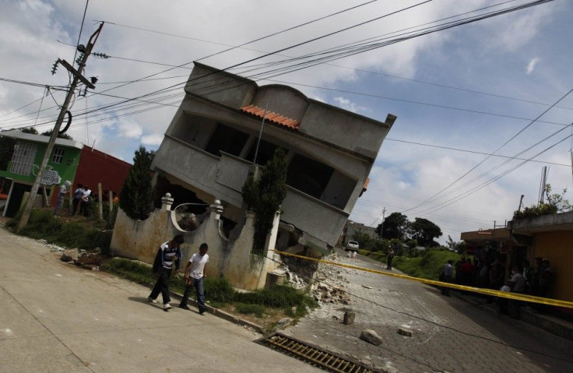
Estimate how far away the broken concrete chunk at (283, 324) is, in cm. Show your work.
Edges: (276, 329), (292, 318)
Actual span ≈ 39.0 cm
Apparent span = √((292 - 276)² + (329 - 318)²) = 19 px
Focal length ≈ 370 px
Distance = focal length × actual span / apparent span = 370 × 39.0 / 19 = 759.5 cm
